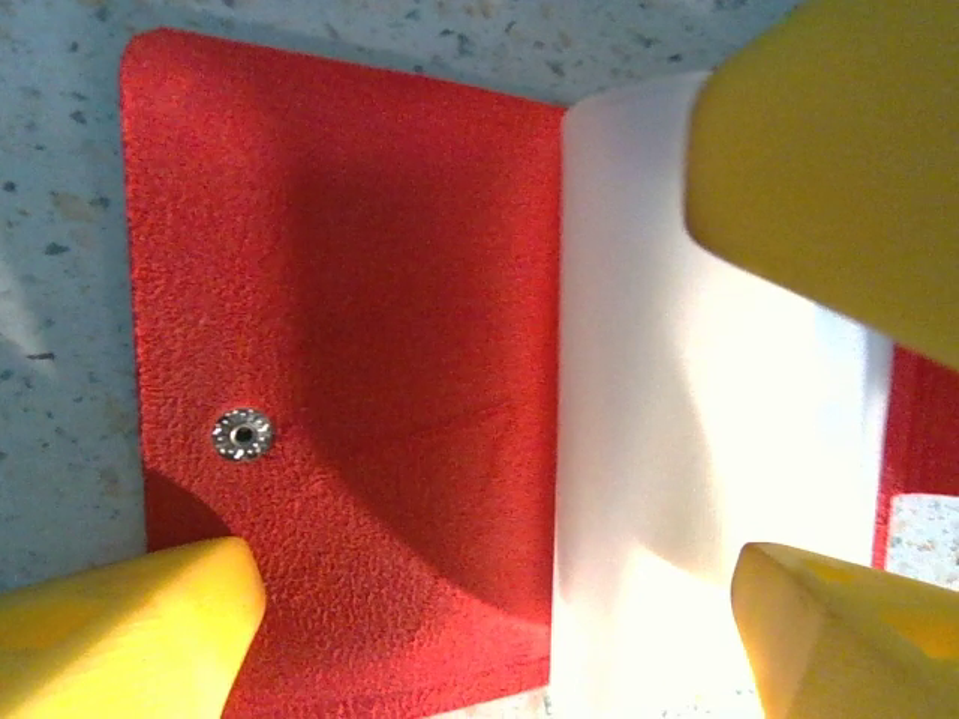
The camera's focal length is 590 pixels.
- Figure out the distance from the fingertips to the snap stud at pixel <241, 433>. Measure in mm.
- Around 44 millimetres.
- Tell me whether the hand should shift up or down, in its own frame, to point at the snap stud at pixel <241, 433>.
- Up.
